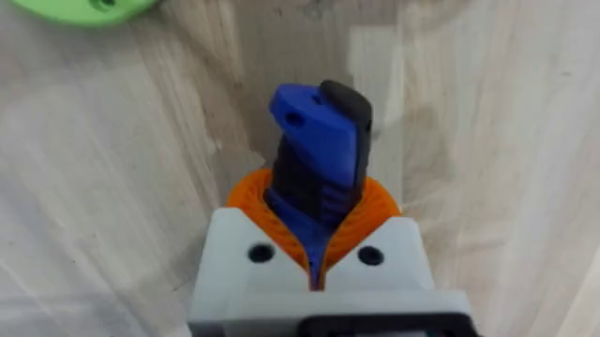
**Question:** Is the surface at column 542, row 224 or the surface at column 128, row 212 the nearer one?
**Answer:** the surface at column 128, row 212

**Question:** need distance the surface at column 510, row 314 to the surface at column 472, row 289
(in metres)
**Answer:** 0.078 metres

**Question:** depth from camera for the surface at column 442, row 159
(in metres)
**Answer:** 0.234 metres

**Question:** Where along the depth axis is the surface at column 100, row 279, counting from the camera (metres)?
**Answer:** 0.254 metres

